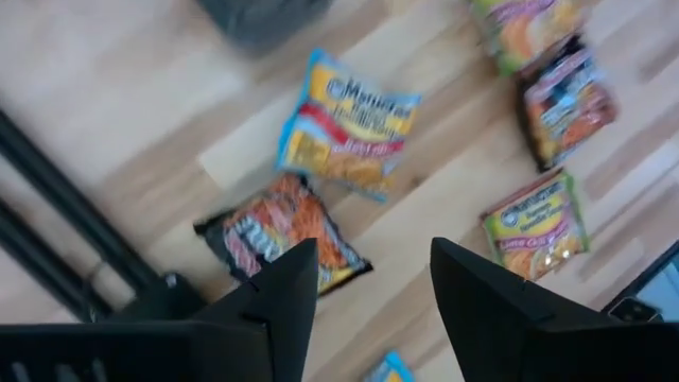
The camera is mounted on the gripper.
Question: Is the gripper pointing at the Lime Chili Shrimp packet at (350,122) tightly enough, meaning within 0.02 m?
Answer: Yes

